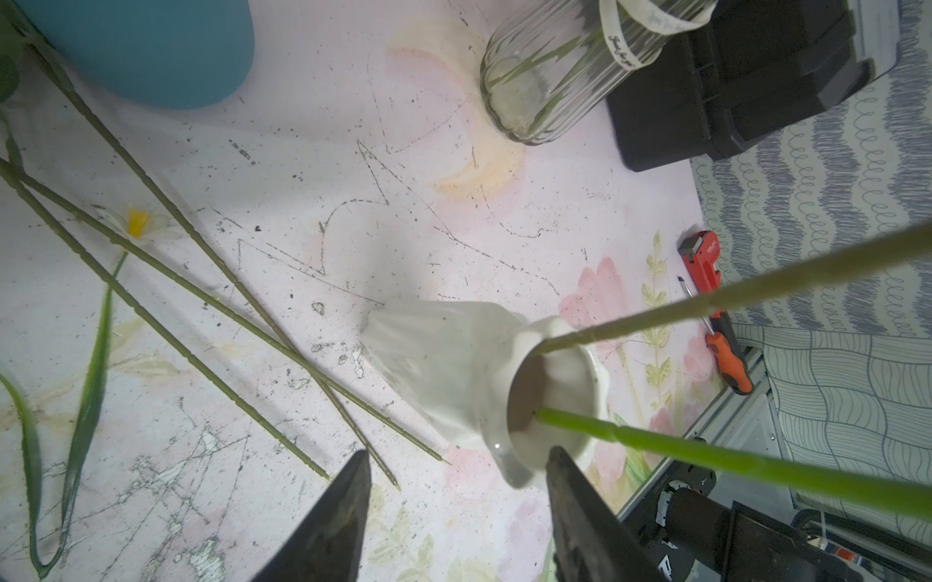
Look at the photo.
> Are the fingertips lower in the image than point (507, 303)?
yes
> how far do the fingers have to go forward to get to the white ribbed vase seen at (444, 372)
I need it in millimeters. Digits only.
31
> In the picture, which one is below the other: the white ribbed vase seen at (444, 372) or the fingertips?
the fingertips
